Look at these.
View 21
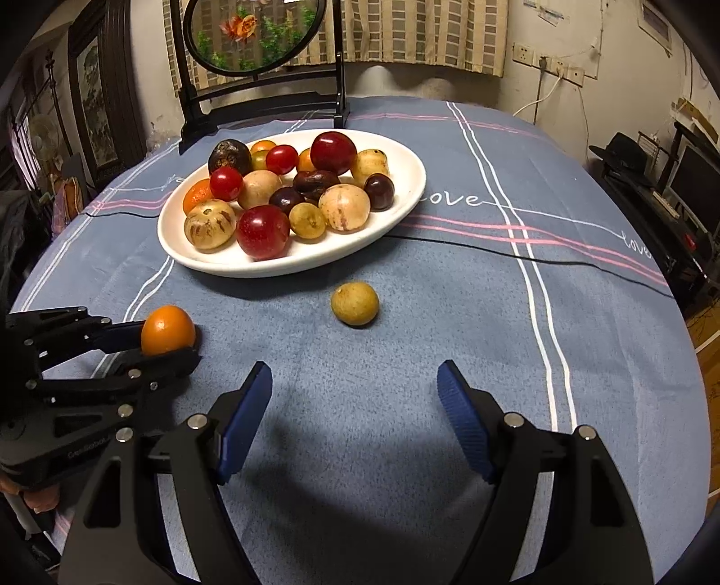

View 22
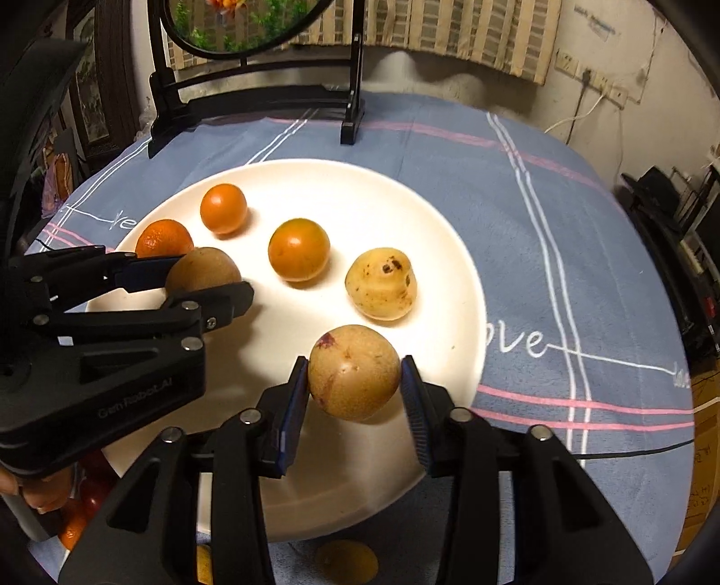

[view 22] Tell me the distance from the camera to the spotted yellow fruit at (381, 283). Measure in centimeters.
I'd estimate 13.3 cm.
